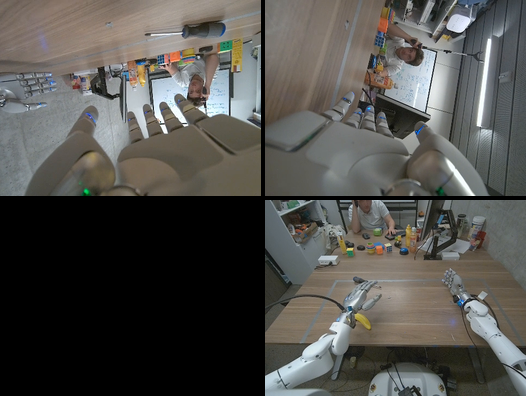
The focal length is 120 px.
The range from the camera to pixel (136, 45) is 0.437 m.
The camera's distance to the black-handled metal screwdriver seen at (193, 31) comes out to 0.319 m.
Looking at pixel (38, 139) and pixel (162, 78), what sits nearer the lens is pixel (38, 139).
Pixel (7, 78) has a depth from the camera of 0.365 m.
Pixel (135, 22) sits 0.274 m from the camera.
